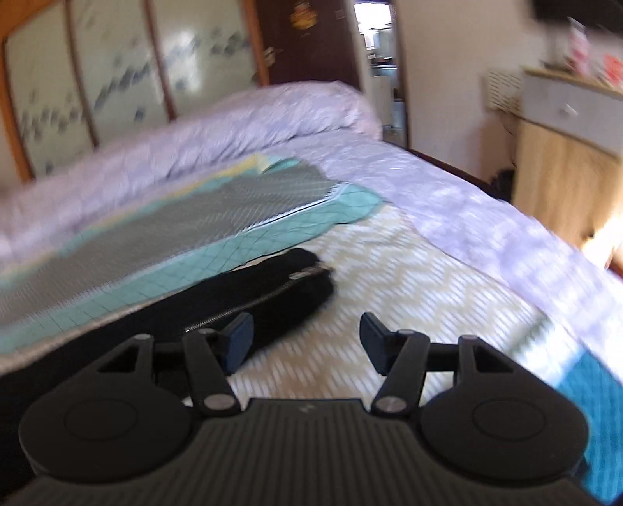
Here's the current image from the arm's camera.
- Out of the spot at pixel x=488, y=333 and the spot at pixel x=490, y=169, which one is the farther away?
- the spot at pixel x=490, y=169
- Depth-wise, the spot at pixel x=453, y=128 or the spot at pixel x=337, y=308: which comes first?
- the spot at pixel x=337, y=308
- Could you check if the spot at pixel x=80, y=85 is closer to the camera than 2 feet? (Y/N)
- N
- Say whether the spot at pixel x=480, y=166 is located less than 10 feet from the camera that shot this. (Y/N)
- Y
